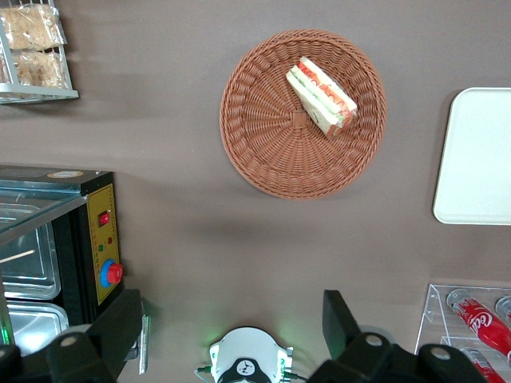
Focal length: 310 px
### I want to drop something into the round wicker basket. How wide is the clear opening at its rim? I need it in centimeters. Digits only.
27.5

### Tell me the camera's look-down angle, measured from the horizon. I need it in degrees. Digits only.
74

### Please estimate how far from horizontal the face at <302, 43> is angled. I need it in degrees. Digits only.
65

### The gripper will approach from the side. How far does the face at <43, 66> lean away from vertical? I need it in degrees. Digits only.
79

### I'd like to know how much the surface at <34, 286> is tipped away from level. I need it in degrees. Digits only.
29

